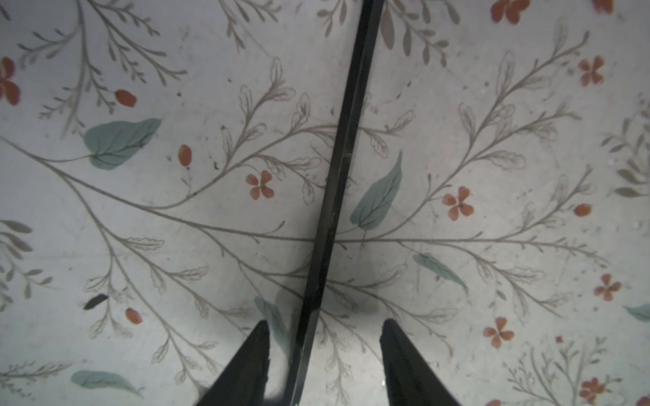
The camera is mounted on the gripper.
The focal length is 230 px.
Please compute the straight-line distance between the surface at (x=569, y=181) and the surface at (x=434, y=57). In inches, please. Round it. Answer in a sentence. I'd say 3 inches.
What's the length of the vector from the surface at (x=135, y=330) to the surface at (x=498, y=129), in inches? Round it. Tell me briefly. Straight line: 7 inches.
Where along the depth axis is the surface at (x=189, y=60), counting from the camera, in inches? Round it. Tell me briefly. Roughly 4 inches from the viewpoint.
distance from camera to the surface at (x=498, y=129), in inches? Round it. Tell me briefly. 4 inches.
